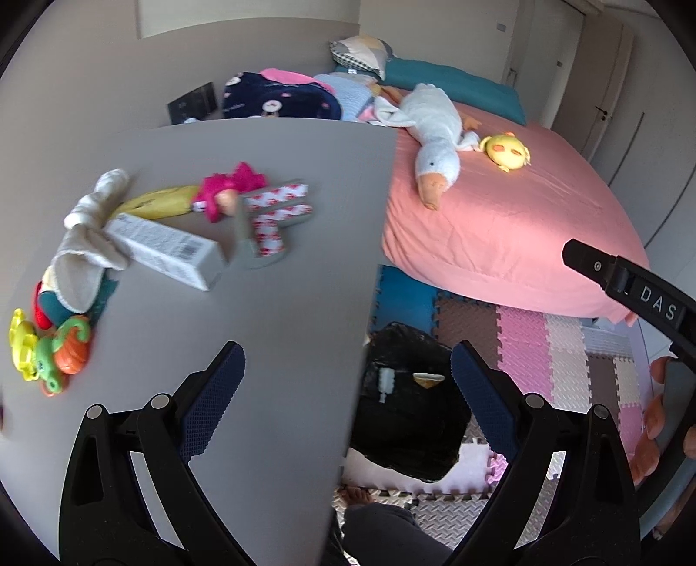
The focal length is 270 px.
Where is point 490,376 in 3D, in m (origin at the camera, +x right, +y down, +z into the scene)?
(0.049, 0.034, 0.079)

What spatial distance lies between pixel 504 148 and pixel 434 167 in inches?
18.31

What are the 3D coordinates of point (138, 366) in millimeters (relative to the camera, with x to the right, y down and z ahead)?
(-146, 61, 136)

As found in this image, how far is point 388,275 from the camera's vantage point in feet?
3.730

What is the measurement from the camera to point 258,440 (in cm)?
12.3

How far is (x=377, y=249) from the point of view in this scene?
211 millimetres

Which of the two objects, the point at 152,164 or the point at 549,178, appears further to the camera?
the point at 549,178

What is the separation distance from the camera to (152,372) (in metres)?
0.136

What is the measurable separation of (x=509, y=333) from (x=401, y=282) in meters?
0.529

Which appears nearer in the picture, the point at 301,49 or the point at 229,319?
the point at 229,319

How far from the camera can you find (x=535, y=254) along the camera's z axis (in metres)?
0.787

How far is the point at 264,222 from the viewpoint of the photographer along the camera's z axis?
0.202m

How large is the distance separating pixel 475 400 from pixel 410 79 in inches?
75.62

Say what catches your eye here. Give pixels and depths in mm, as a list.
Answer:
- yellowish scrap (429, 379): 813 mm
- small white bottle (386, 383): 828 mm
- white carton (169, 247): 166 mm
- pink doll (231, 188): 200 mm
- grey table (270, 305): 175 mm
- black trash bag (408, 404): 790 mm

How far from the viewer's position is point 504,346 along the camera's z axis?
37.15 inches

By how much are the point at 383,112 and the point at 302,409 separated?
104.9 centimetres

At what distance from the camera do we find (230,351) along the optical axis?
0.096 m

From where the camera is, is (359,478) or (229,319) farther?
(359,478)
